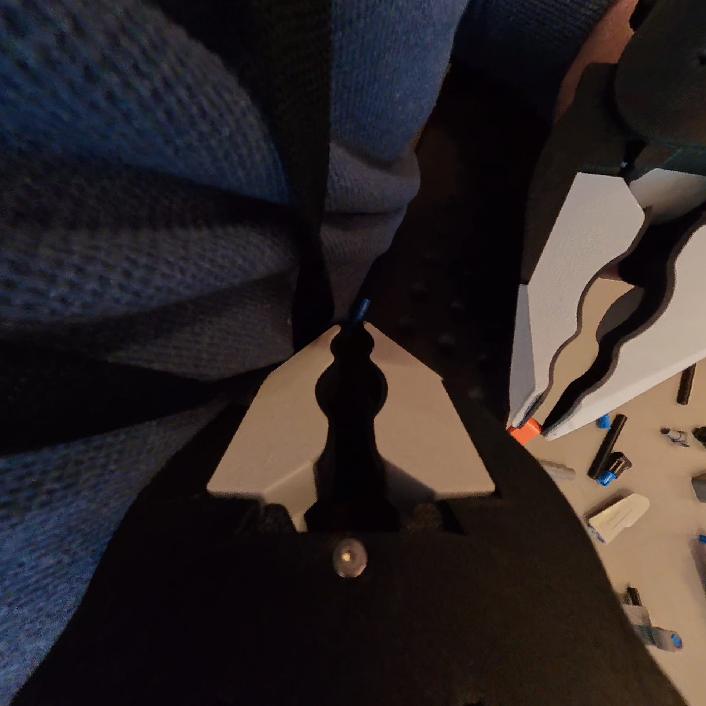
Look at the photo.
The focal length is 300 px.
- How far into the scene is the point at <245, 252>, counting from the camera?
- approx. 6.5 cm
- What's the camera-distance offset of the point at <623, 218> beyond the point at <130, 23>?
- approx. 7.0 cm
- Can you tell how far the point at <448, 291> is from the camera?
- approx. 16.6 cm
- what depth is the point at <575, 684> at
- approx. 3.8 cm
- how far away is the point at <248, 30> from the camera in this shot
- approx. 3.8 cm
